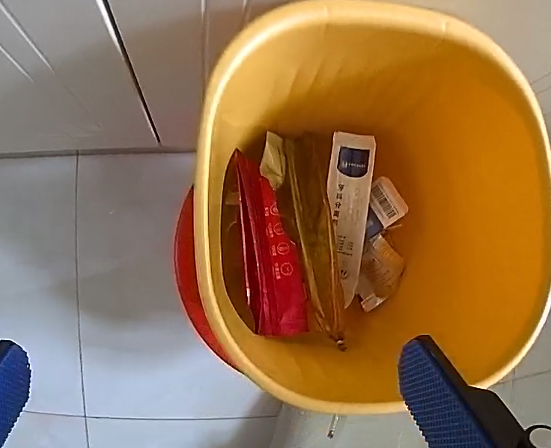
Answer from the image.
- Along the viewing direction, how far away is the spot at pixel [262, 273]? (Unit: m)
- Approx. 0.344 m.
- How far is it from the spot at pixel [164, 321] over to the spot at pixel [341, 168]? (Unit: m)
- Approx. 0.421 m.
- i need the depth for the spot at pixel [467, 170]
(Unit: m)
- Approx. 0.324 m.
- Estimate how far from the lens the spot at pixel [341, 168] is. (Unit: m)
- Approx. 0.378 m.
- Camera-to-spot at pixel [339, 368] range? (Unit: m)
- Approx. 0.288 m.
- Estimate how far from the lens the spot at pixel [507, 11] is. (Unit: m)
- Approx. 0.238 m.
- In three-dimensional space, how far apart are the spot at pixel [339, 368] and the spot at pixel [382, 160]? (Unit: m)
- Approx. 0.199 m.
